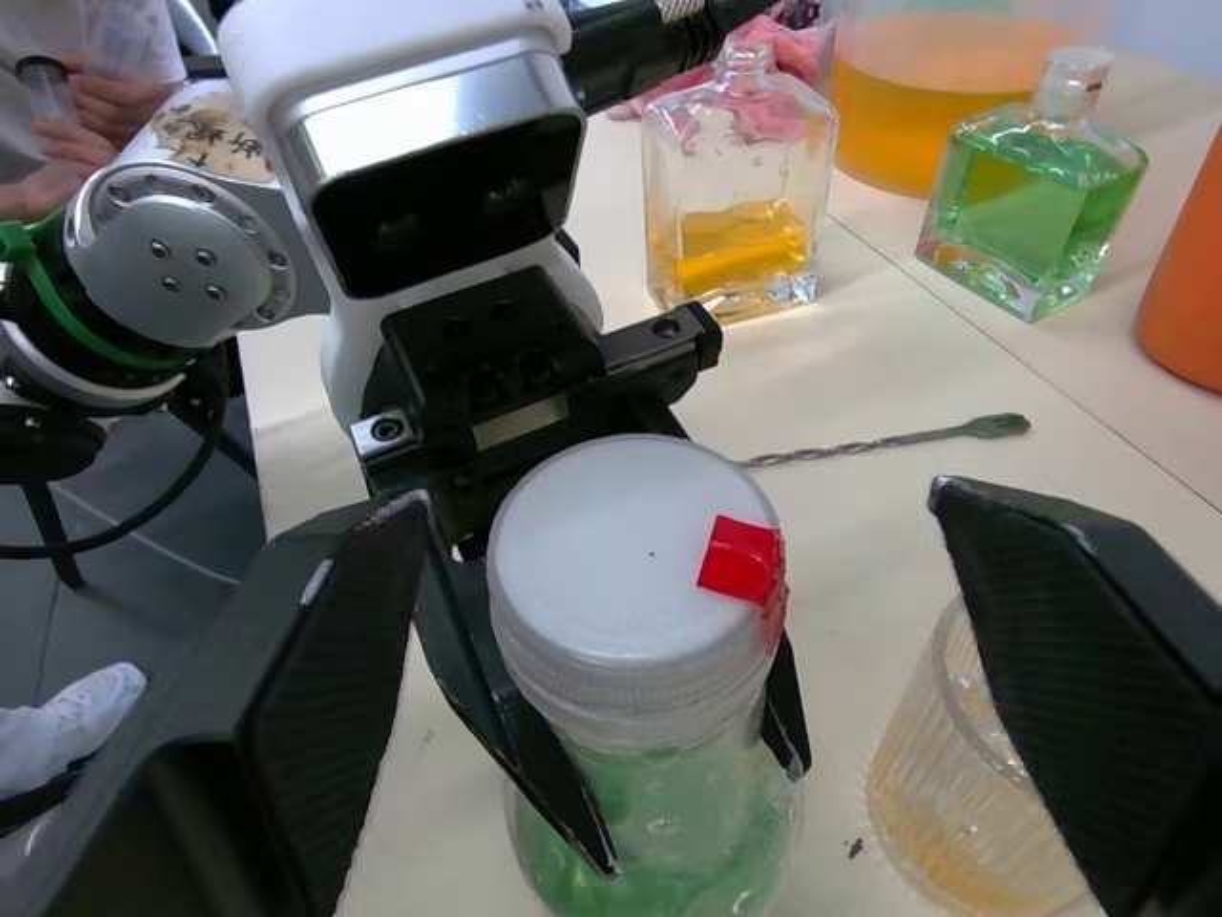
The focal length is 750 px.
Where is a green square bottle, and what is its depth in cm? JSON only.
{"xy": [1037, 186], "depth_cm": 37.9}
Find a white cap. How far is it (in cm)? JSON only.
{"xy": [634, 658], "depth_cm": 9.2}
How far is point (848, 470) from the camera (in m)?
0.345
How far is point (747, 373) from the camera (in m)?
0.399
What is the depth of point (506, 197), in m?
0.109
